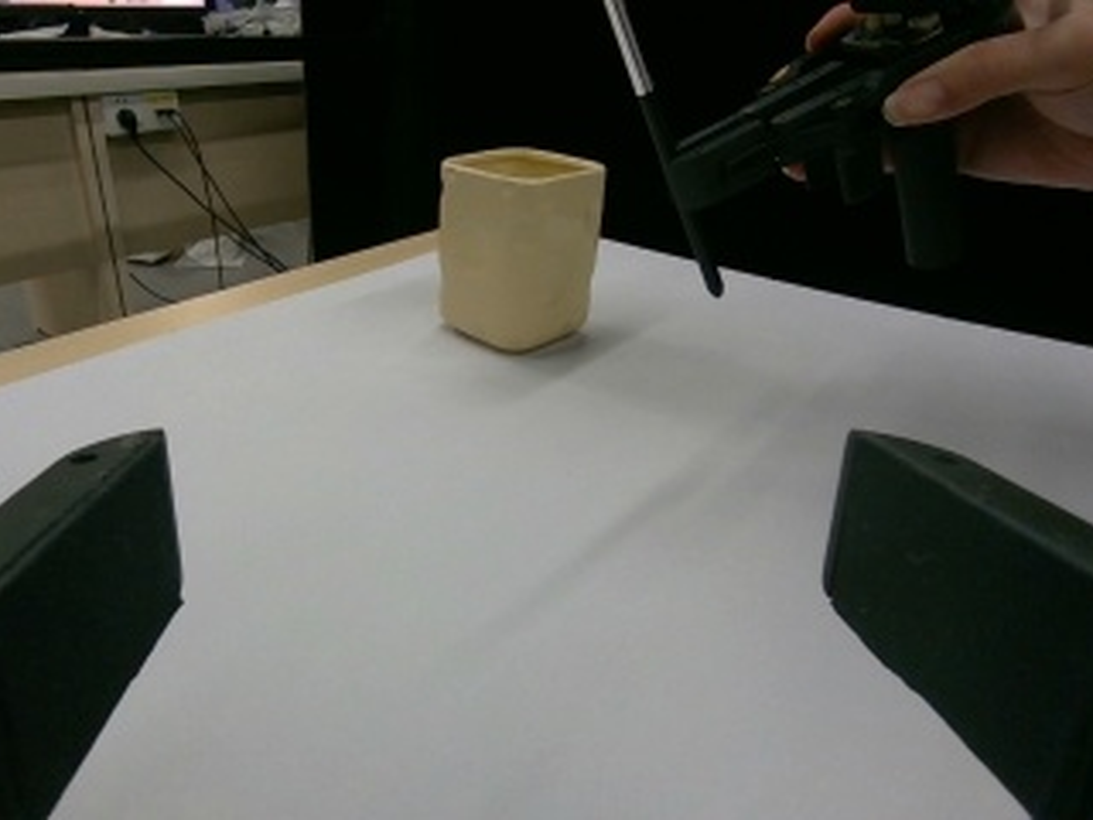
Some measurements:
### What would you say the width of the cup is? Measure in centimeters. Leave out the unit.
10.0

